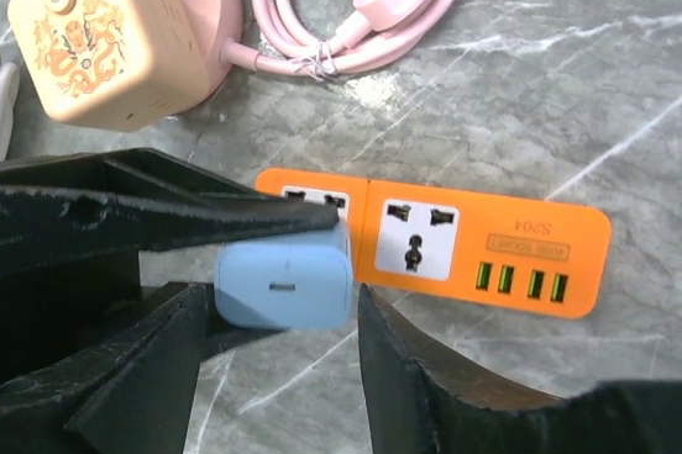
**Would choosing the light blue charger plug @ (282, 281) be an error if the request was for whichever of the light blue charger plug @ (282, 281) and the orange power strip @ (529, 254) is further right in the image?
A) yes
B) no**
A)

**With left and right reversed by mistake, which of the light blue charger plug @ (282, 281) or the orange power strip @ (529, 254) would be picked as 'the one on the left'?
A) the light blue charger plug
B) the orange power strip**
B)

